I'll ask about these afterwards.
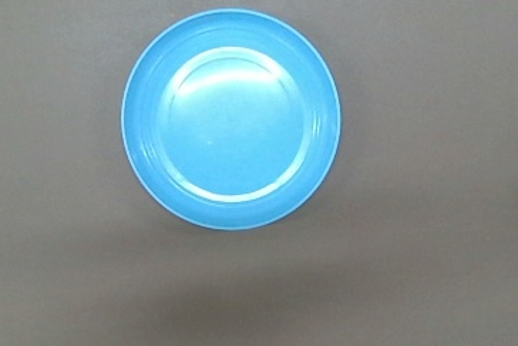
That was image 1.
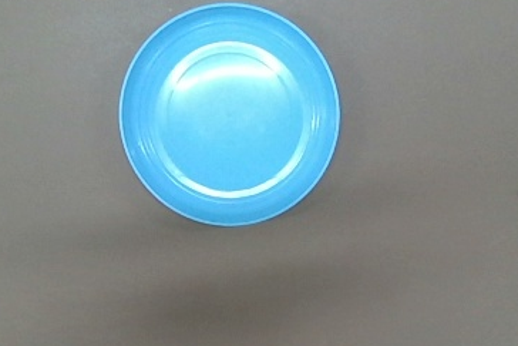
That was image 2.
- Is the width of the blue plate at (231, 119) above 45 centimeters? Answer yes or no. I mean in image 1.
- No
